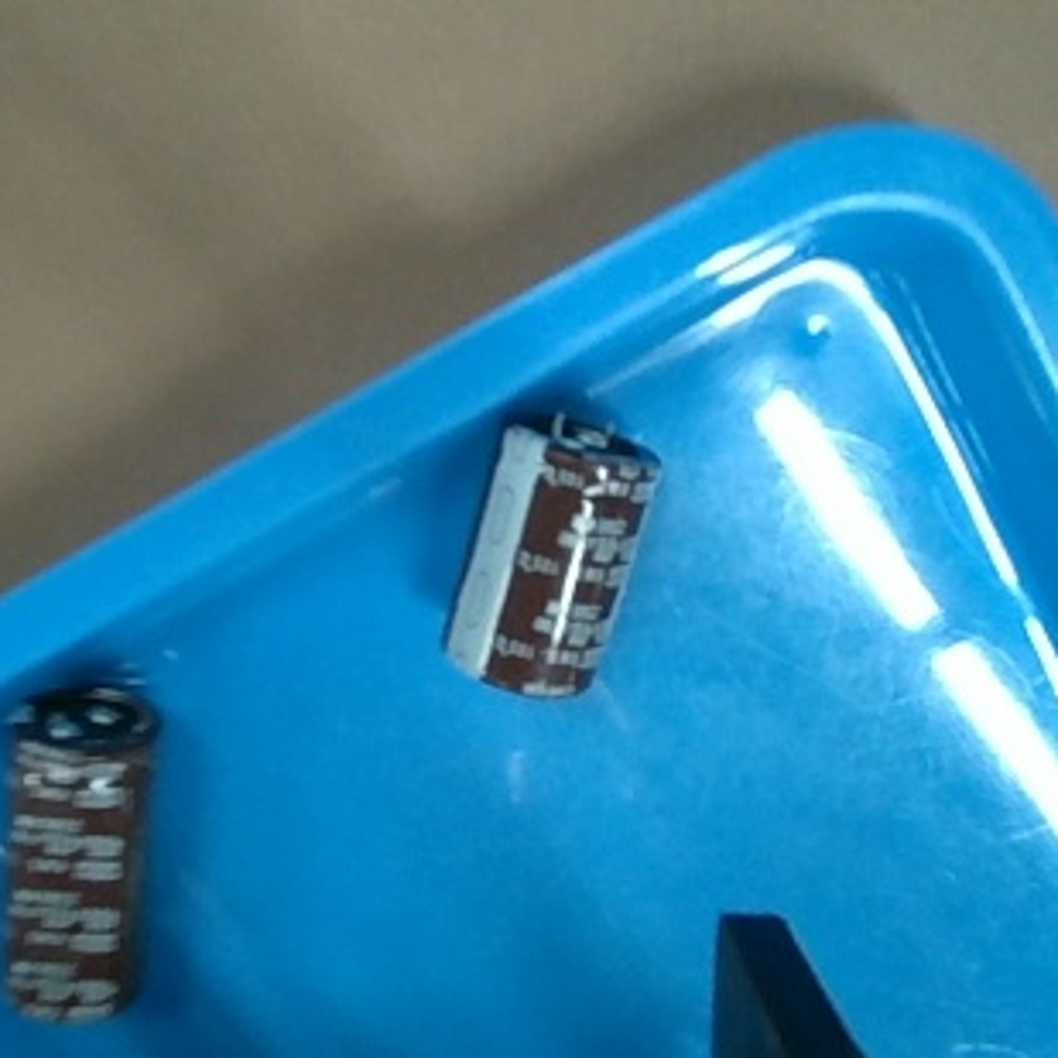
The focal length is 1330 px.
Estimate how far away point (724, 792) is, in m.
0.276
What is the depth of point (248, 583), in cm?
26.6
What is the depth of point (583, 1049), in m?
0.293
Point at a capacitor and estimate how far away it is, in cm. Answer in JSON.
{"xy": [576, 484], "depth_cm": 22.9}
